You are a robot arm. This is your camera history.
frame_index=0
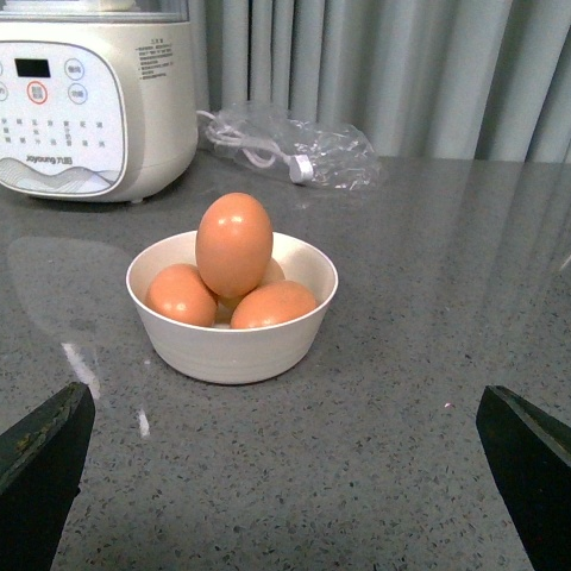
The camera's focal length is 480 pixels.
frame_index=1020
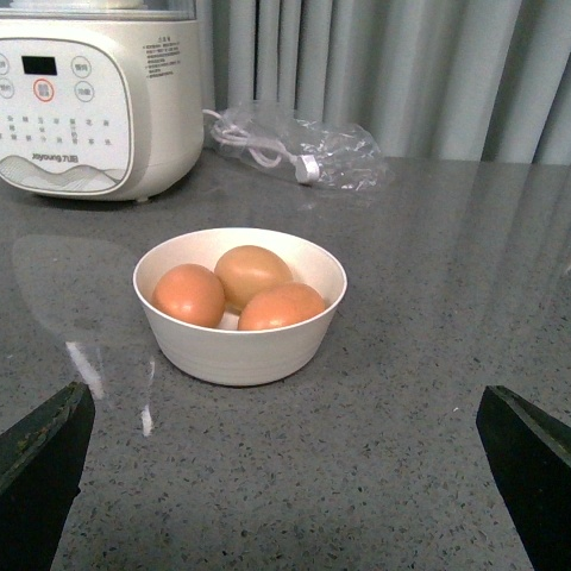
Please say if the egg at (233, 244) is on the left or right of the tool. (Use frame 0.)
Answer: left
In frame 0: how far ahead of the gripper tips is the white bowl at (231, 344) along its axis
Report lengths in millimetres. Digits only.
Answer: 111
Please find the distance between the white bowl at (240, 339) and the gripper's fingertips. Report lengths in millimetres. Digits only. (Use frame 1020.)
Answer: 124
